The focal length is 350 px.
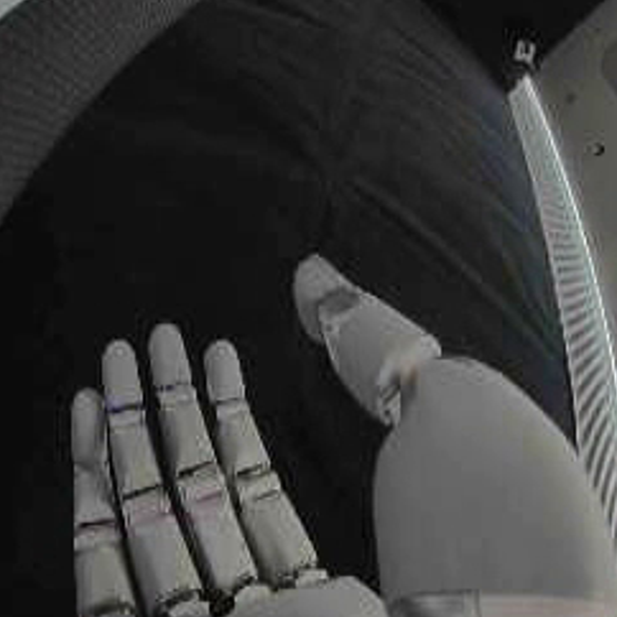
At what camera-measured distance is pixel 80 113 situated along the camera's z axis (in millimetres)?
302

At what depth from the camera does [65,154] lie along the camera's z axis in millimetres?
290

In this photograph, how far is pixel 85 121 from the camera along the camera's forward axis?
310 millimetres

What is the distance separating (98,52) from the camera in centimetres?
28.1

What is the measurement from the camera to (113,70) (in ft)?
1.083

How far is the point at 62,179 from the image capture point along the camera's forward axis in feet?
0.929
